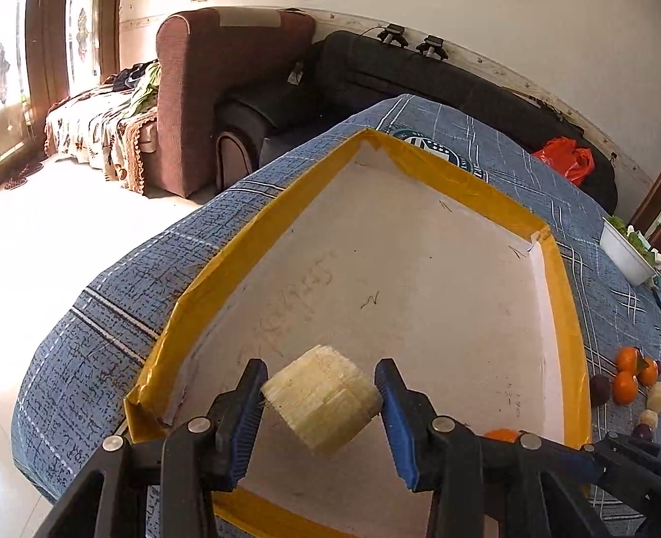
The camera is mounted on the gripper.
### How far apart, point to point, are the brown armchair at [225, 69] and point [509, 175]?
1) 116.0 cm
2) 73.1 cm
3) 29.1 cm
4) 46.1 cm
1) 116.0 cm

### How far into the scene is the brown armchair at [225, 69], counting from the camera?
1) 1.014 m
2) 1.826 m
1) 1.014 m

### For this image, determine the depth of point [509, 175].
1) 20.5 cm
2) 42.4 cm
2) 42.4 cm

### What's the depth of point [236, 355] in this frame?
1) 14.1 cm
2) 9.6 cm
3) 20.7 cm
1) 14.1 cm

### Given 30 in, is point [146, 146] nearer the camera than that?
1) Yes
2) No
2) No

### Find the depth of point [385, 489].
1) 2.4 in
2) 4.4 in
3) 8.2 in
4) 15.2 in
2) 4.4 in

